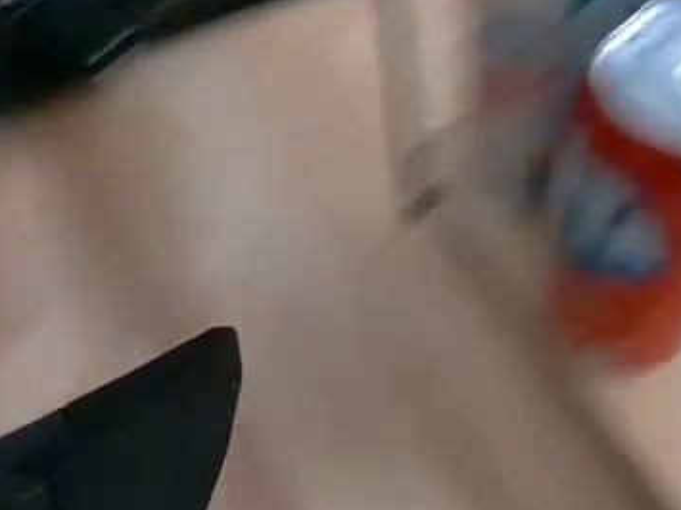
- viewer distance to the spot at pixel 384,185: 347 millimeters
- depth of the spot at pixel 614,37: 150 millimeters
- larger camera distance the spot at pixel 158,177 or the spot at pixel 553,403: The spot at pixel 158,177
- the spot at pixel 104,344 z-depth: 322 millimeters
- viewer distance to the spot at pixel 336,219: 340 millimeters
- 3D dist the spot at pixel 258,94 to the spot at pixel 158,177: 81 millimeters
